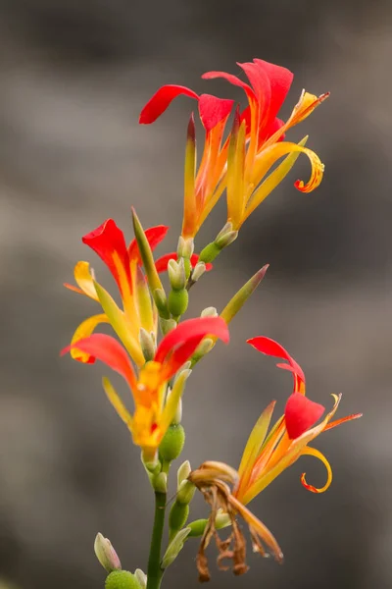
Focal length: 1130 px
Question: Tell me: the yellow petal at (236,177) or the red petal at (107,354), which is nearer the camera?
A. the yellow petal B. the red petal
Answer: B. the red petal

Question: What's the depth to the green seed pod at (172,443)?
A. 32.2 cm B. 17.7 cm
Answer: A. 32.2 cm

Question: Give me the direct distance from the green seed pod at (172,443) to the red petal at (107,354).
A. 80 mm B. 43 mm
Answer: B. 43 mm

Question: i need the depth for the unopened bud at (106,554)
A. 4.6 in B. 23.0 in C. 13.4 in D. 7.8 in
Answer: C. 13.4 in

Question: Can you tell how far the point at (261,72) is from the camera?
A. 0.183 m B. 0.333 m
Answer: B. 0.333 m

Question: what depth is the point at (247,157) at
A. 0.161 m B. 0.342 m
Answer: B. 0.342 m

